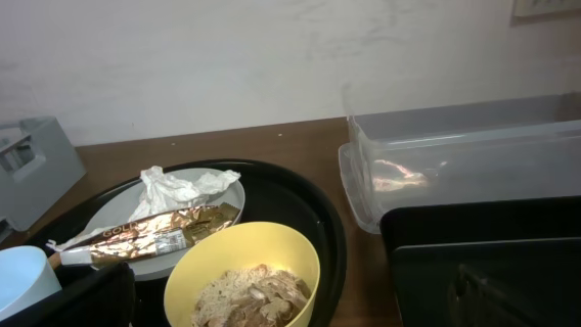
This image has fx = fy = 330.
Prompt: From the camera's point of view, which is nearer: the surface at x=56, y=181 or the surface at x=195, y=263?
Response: The surface at x=195, y=263.

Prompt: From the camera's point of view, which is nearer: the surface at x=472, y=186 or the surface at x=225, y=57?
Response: The surface at x=472, y=186.

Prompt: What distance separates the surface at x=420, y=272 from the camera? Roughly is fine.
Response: 11 inches.

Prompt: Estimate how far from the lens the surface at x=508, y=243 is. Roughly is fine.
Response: 12 inches.

